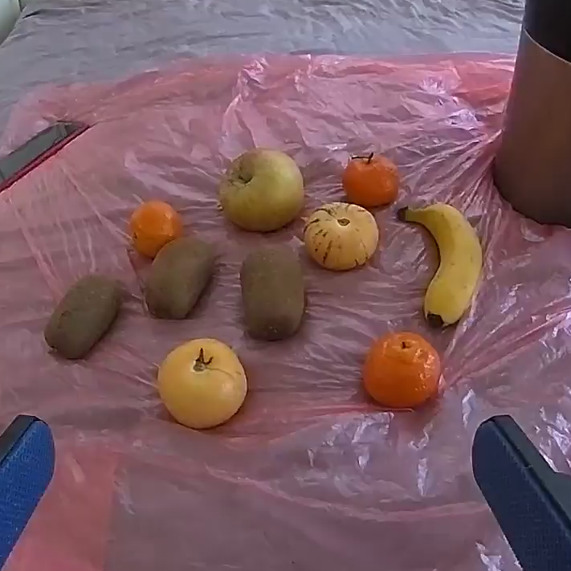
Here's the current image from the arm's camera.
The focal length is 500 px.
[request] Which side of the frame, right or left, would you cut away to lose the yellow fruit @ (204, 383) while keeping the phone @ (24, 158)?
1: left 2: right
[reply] 2
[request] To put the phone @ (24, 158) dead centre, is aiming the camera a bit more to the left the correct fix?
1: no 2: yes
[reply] 2
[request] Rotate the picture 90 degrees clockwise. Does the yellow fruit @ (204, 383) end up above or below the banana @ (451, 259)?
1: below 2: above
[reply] 2
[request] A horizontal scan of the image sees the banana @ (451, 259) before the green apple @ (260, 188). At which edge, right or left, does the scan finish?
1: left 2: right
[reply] 1
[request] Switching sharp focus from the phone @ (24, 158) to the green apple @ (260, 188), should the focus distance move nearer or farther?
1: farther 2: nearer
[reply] 2
